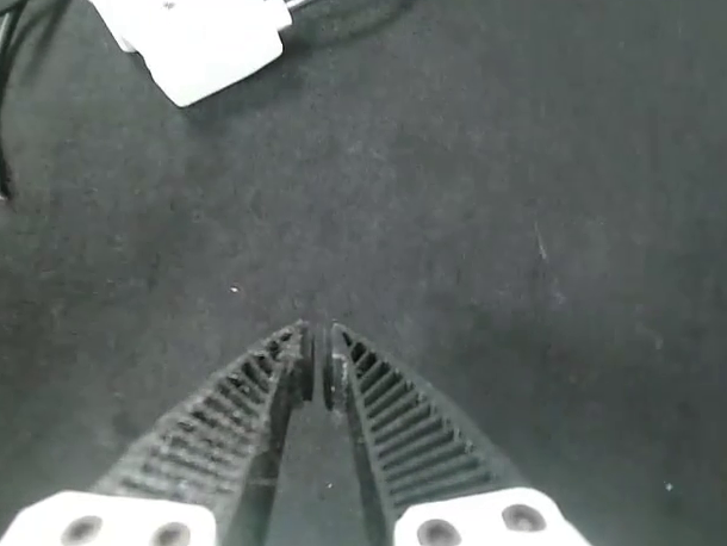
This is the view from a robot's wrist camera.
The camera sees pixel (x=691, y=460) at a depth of 16.7 centimeters.
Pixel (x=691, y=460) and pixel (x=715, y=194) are 8.8 centimeters apart.
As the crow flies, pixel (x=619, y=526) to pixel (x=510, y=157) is 12.3 centimeters.
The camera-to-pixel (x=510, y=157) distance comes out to 19.7 centimeters.
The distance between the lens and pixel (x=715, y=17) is 20.5 centimeters.
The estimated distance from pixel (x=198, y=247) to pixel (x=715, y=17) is 21.2 centimeters.
